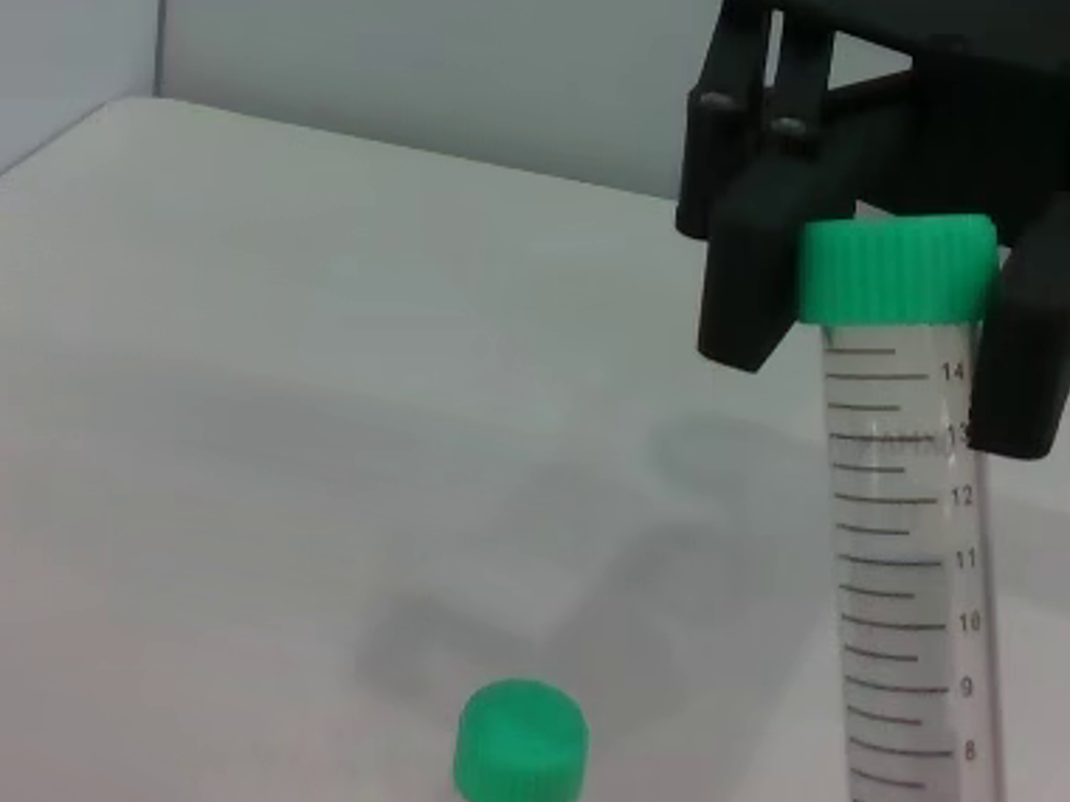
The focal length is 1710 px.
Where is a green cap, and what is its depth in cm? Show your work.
Location: (519, 749)
Opposite edges: (457, 751), (587, 751)
Span in pixels = 587 − 457 = 130 px
Real span ≈ 2.0 cm
Depth = focal length × real span / span in pixels = 1710 × 2.0 / 130 = 26.3 cm
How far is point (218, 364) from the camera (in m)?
0.608
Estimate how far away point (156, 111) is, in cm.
83.6
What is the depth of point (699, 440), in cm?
60.7
